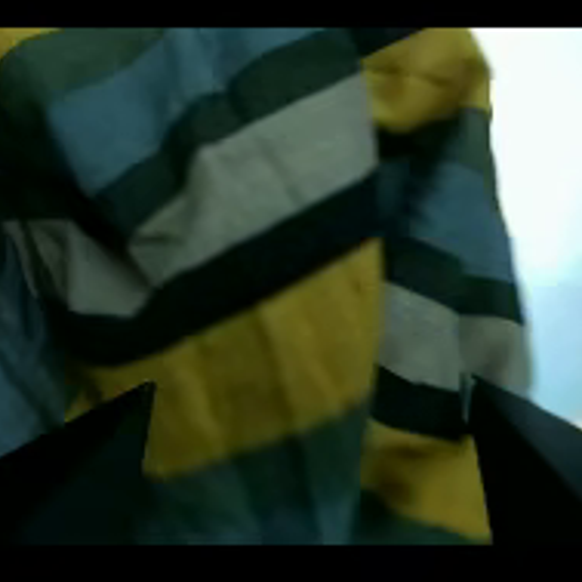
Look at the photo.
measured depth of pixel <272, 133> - 189 millimetres
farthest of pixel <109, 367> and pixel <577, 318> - Pixel <577, 318>
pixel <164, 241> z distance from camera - 191 millimetres
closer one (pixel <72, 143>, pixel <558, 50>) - Pixel <72, 143>
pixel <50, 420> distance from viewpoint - 220 millimetres
